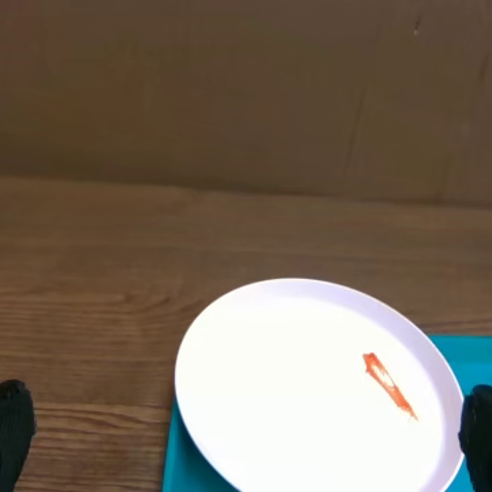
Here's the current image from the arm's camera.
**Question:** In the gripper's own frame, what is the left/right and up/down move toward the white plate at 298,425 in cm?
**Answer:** right 3.3, down 15.3

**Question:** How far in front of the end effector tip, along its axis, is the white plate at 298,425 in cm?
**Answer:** 13.2

